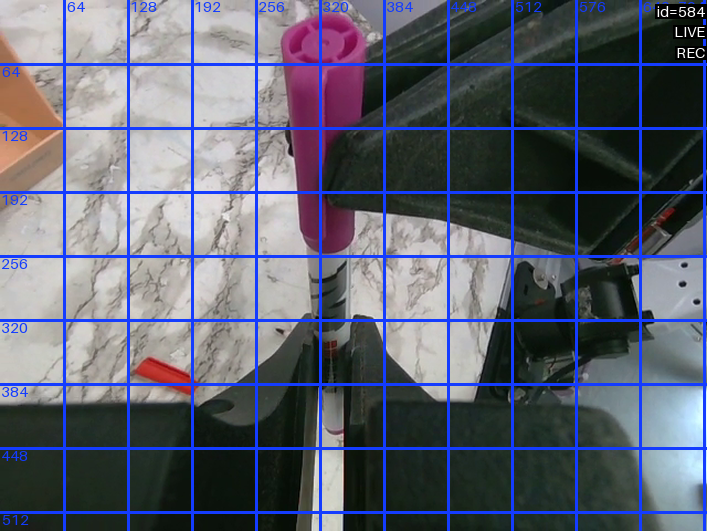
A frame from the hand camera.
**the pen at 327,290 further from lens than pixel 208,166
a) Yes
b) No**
b

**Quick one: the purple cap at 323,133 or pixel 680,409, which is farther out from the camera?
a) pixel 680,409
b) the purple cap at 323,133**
a

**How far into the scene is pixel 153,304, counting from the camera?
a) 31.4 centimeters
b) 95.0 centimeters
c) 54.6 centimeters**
a

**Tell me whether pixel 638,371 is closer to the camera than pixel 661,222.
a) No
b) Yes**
a

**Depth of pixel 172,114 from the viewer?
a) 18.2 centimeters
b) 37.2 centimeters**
b

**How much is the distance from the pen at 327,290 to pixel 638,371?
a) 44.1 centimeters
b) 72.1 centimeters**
b

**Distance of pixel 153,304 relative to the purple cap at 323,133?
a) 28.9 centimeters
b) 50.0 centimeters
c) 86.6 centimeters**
a

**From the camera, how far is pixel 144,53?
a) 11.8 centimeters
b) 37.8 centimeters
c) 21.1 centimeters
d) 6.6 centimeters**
b

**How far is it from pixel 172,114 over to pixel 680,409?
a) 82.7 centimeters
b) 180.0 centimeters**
a

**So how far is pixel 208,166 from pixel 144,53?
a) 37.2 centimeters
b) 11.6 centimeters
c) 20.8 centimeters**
b

